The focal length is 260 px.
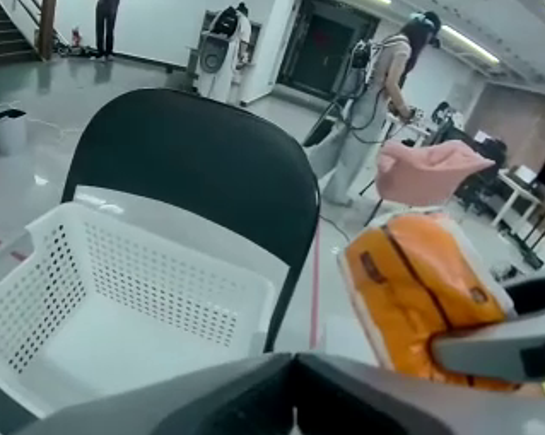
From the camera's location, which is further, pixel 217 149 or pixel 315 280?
pixel 315 280

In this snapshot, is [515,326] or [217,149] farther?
[217,149]

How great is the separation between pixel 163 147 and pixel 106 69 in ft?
13.654

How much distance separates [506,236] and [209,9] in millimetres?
5603

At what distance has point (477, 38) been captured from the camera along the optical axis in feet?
10.596

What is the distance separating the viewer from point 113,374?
349mm

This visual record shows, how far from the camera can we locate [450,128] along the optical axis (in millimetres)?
2506

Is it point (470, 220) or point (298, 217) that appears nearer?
point (298, 217)

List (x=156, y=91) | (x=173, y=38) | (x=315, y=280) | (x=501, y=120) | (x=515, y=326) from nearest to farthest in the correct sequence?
(x=515, y=326), (x=156, y=91), (x=315, y=280), (x=173, y=38), (x=501, y=120)

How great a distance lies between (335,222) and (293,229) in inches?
58.09

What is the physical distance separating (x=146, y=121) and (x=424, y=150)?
2269mm

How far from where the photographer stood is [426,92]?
4.608m

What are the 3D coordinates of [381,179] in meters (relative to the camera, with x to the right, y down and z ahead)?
(0.818, -0.288, 1.826)

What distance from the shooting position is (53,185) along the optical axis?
127.0 cm

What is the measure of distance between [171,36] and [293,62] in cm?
277.5

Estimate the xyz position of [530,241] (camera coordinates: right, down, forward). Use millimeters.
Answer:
(3790, 321, 2760)

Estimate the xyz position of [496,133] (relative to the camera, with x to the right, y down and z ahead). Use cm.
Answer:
(476.6, -186.5, 428.7)

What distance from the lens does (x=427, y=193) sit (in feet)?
5.491

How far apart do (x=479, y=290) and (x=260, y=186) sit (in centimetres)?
31.7

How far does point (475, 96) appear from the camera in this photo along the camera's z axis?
172.58 inches

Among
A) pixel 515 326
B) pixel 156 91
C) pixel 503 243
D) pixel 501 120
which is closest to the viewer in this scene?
pixel 515 326

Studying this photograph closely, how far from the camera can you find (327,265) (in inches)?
54.62

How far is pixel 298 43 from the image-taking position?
16.494ft
